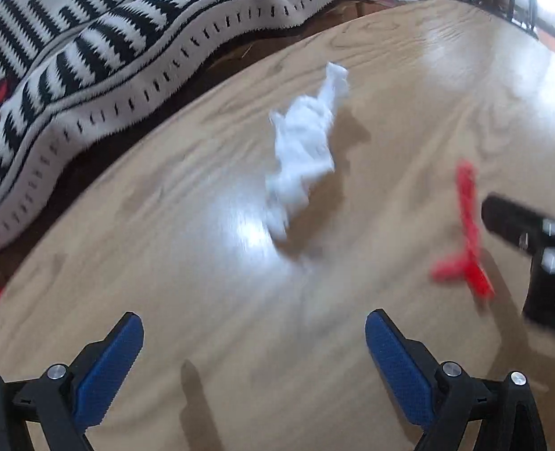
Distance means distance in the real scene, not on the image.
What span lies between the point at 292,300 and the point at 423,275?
0.225 feet

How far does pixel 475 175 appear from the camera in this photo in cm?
14.4

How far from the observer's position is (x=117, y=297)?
149mm

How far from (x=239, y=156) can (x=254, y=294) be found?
0.305ft

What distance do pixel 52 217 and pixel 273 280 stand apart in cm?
61.2

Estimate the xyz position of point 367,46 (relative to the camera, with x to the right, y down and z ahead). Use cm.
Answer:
(9.3, -17.8, 22.3)

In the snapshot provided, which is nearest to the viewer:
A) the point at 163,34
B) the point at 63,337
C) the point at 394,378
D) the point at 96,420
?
the point at 96,420

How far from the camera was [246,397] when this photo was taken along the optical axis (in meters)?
0.113

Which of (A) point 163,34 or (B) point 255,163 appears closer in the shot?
(B) point 255,163

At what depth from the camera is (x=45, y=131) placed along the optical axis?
0.369 m

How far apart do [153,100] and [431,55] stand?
51.1cm

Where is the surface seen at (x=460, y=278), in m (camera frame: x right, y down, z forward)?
(0.097, 0.026, 0.120)

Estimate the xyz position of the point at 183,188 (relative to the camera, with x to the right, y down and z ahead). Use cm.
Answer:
(-6.3, -2.5, 17.7)

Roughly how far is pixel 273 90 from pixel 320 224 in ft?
0.420

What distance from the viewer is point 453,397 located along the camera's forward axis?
0.054m

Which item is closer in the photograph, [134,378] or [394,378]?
[394,378]

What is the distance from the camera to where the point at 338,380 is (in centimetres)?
11.1

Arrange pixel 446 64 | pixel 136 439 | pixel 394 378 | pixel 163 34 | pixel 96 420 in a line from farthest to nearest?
1. pixel 163 34
2. pixel 446 64
3. pixel 136 439
4. pixel 394 378
5. pixel 96 420

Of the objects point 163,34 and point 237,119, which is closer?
point 237,119

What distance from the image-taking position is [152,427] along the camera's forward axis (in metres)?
0.110

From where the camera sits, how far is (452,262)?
12.5 cm

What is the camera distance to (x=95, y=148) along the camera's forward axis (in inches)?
17.87

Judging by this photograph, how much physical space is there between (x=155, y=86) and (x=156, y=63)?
1.97 inches
